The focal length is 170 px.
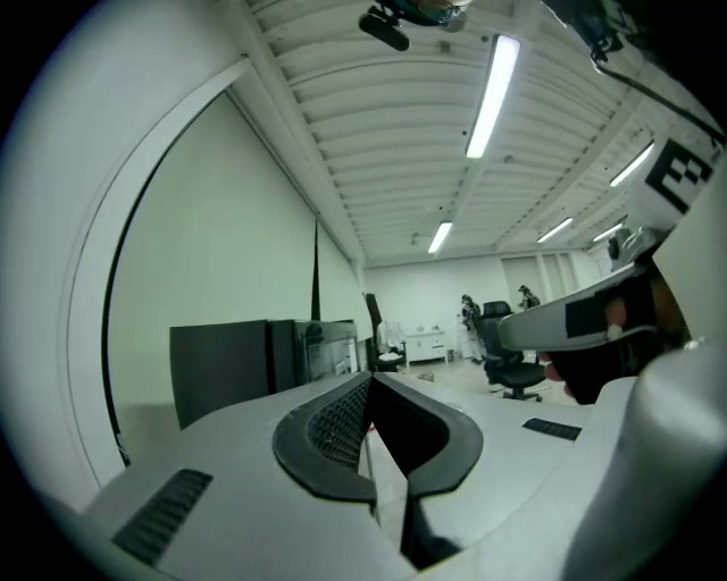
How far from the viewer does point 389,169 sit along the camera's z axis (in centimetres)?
211.1

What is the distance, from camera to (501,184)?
2267mm

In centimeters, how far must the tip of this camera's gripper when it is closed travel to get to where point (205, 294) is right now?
101.6

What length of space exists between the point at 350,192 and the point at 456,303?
150.66 inches

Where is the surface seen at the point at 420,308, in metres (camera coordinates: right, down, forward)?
(1.505, 0.481, 4.480)

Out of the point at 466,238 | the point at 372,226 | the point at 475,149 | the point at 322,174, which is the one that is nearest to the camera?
the point at 475,149

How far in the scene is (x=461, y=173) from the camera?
213.2 cm

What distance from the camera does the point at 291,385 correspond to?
21.1 centimetres

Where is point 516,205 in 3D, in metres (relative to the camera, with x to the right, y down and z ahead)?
(3.285, -1.838, 2.788)

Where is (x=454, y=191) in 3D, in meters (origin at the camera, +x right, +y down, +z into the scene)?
(1.557, -1.721, 2.535)

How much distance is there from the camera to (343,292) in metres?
3.120

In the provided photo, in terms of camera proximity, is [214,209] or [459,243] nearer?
[214,209]

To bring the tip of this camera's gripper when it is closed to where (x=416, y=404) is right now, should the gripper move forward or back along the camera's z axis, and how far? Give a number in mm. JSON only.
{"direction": "back", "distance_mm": 40}

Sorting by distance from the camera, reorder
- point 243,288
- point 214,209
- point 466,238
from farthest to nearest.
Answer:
point 466,238, point 243,288, point 214,209

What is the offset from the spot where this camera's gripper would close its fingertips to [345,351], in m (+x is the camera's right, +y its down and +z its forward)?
(-0.058, 0.108, 0.327)

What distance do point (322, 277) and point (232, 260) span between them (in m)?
1.445

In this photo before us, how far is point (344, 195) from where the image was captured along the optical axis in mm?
2555

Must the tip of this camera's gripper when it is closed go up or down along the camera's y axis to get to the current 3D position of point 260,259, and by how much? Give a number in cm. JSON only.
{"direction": "up", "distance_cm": 29.1}

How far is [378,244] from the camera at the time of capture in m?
4.267

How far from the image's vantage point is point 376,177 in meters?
2.251

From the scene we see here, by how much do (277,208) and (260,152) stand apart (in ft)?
1.753

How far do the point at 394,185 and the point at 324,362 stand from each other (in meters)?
2.820

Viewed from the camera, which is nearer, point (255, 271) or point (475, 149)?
point (255, 271)

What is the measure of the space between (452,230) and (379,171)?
8.426 ft

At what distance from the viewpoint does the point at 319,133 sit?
1.485 m

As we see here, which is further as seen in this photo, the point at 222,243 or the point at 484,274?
the point at 484,274

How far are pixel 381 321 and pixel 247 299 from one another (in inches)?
130.44
